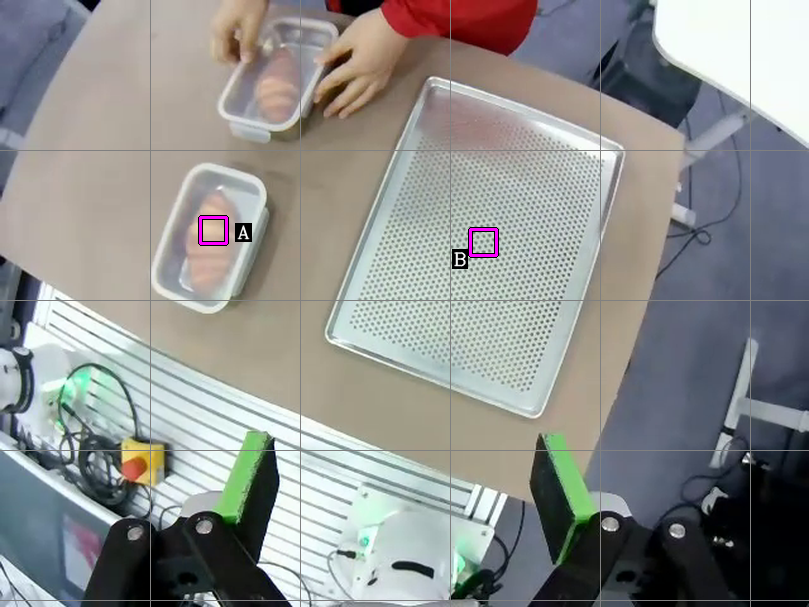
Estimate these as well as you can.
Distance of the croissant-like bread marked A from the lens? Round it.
~58 centimeters

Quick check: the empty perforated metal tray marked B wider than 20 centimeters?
Yep

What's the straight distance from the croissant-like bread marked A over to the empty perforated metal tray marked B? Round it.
~37 centimeters

